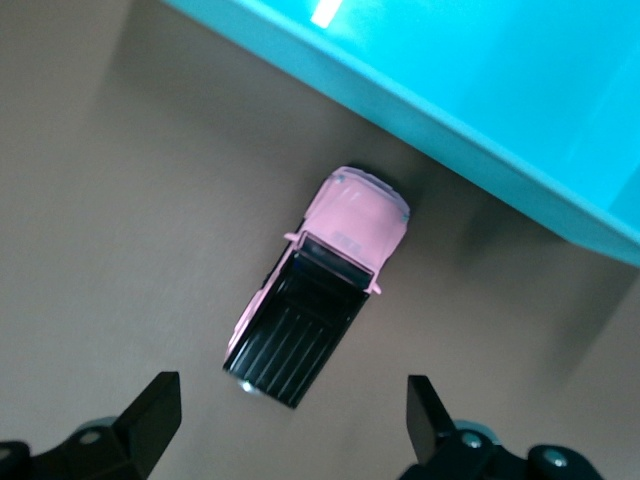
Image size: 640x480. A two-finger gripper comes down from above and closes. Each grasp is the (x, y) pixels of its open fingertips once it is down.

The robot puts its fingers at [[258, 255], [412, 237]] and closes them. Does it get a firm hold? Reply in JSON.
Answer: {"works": false, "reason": "blocked"}

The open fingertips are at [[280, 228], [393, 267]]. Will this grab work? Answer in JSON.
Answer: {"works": true}

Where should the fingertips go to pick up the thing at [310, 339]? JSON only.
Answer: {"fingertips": [[266, 245], [372, 305]]}

